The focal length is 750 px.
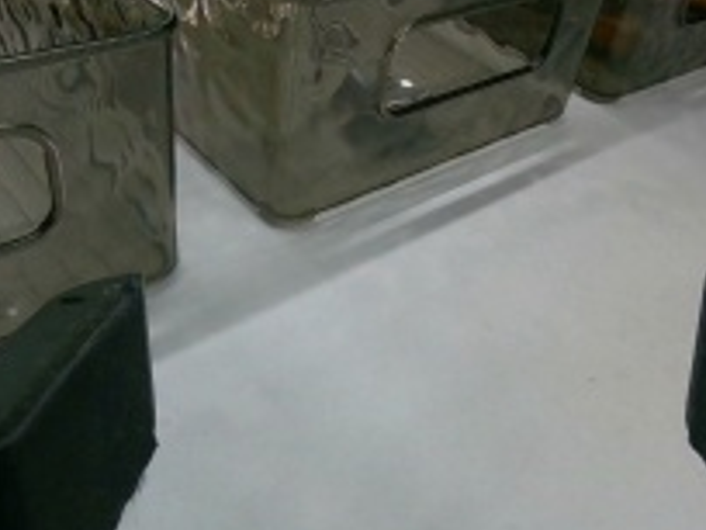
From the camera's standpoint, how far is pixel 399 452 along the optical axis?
18.1cm

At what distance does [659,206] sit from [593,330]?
8.1cm

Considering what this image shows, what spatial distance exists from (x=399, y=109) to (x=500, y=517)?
5.08 inches

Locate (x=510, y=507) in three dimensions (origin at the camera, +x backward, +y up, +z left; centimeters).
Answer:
(-17.3, -5.6, -3.6)

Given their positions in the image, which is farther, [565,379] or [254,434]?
[565,379]

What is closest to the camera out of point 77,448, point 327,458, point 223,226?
point 77,448

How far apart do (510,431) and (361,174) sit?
0.10 metres

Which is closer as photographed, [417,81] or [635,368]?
[635,368]

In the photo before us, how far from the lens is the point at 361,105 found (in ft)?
0.74

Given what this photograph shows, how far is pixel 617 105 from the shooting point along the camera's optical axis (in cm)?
33.1

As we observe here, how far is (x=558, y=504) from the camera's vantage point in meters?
0.17

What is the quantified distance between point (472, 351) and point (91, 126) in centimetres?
11.4

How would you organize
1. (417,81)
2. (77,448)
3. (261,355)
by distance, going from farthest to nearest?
(417,81), (261,355), (77,448)

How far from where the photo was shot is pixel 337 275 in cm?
22.6

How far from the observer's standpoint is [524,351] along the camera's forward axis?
211 mm

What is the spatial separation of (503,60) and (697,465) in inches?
8.42

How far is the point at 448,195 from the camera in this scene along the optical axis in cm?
26.3

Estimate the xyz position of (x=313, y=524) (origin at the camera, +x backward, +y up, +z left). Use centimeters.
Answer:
(-16.4, -5.7, 0.9)

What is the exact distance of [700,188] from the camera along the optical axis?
287mm

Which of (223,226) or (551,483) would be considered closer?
(551,483)

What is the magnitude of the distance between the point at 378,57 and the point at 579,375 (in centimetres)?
10.7

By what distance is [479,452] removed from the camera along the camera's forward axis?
183 mm

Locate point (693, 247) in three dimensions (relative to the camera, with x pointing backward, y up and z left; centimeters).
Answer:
(-25.8, 0.6, -11.8)
